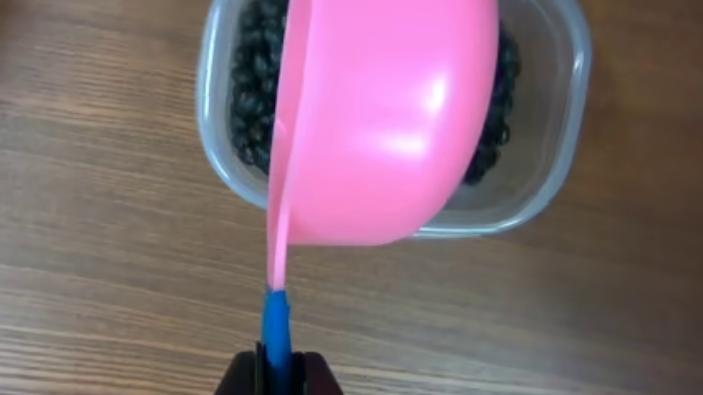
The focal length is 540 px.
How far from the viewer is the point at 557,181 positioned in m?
0.243

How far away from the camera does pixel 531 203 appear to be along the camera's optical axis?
243 mm

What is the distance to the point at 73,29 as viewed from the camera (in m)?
0.262

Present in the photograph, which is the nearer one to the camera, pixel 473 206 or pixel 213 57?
pixel 213 57

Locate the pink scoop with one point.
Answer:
(387, 68)

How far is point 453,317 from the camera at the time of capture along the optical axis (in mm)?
330

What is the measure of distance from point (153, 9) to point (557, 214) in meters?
0.255

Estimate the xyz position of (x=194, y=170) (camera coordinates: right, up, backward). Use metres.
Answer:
(-0.086, 0.015, -0.287)

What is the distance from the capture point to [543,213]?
0.329 m

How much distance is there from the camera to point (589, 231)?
1.103 feet

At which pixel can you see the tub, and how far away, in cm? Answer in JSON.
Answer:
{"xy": [561, 83], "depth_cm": 24.3}

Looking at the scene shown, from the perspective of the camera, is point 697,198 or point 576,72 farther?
point 697,198

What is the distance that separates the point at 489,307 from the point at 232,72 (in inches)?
8.21

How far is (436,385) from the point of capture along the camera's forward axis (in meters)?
0.336

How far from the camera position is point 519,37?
0.848 feet

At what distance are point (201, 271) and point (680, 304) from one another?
29.0 cm

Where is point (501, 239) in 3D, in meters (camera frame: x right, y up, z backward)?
(0.086, -0.024, -0.327)

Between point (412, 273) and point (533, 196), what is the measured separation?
99 mm

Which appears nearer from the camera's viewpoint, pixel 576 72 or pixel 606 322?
pixel 576 72
